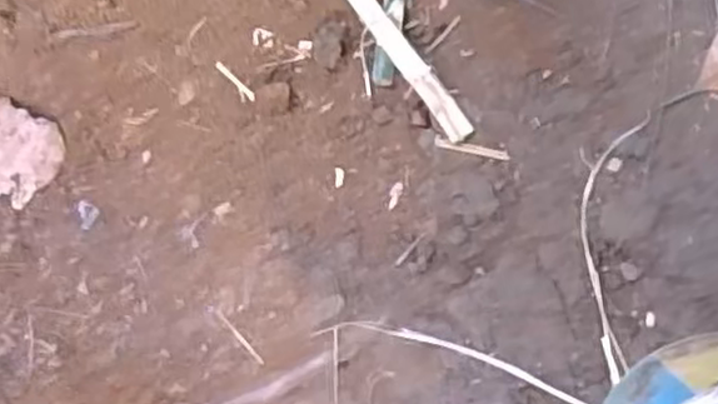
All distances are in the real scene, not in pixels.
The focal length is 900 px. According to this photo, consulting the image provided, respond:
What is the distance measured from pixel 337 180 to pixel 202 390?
0.152 metres

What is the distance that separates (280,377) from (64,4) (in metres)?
0.271

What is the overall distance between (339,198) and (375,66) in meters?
0.086

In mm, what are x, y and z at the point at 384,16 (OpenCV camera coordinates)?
(17, -117, 561)

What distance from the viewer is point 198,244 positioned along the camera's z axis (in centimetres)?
57.6

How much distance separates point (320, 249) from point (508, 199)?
12.0 centimetres

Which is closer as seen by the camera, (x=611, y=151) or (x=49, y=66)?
(x=611, y=151)

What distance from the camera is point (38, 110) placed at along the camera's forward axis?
23.42 inches

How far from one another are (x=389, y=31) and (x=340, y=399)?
22.8 centimetres

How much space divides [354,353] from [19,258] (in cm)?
22.3

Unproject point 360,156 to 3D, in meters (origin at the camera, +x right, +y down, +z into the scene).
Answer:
(0.002, -0.029, 0.566)

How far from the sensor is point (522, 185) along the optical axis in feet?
1.774

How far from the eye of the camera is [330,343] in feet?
1.803

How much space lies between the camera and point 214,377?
566 mm

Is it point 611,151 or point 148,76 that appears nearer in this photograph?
point 611,151

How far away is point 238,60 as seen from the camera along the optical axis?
1.899ft

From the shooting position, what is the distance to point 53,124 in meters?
0.595

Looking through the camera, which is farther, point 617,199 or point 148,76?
point 148,76

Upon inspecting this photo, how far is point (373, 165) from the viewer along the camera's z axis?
1.851ft

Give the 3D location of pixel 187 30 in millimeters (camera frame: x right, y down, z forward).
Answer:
(-108, -109, 581)

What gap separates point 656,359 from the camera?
48.3 cm
